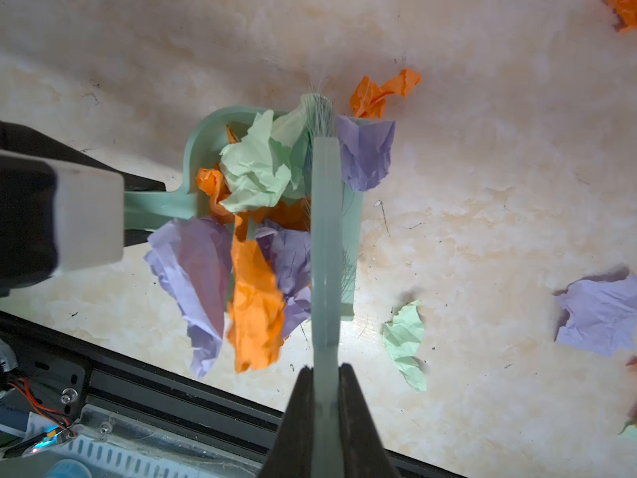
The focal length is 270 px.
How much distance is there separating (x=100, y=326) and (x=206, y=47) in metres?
0.29

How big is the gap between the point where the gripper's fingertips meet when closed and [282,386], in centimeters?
23.0

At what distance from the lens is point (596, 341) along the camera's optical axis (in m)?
0.26

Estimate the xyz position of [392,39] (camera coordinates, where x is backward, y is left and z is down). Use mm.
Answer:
(-232, -67, -168)

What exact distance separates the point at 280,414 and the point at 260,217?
237 millimetres

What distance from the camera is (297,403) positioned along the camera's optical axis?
0.252ft

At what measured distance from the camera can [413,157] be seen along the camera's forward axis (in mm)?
249

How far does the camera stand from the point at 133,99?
25.1cm

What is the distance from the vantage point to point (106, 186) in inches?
3.47

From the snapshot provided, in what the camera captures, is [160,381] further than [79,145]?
Yes

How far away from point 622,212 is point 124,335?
51.6 centimetres

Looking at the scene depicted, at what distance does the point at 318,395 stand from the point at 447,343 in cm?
25.0

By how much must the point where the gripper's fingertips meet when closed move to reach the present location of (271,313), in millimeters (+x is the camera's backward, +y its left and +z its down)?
(-54, 27, -8)

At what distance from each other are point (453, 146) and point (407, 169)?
0.05 metres

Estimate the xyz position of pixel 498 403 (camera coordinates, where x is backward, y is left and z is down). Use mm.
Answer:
(-290, -194, 165)

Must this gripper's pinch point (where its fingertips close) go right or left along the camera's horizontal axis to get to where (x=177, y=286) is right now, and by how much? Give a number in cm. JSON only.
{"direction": "left", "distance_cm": 7.5}

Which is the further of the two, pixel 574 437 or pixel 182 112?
pixel 574 437

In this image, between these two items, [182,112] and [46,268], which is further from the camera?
[182,112]

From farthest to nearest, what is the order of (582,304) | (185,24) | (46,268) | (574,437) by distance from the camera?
(574,437) > (582,304) > (185,24) > (46,268)

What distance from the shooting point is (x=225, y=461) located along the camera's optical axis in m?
0.31

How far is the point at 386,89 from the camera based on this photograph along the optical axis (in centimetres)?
23.0

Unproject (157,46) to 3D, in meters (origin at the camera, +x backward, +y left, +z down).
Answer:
(-0.242, 0.147, -0.165)

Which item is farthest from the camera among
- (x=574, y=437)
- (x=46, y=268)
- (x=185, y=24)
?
(x=574, y=437)

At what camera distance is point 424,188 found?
0.832ft

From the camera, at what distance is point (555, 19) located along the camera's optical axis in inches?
8.77

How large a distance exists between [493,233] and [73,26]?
1.421 feet

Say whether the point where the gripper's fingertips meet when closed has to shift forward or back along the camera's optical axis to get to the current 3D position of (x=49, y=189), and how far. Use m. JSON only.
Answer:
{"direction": "back", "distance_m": 0.023}
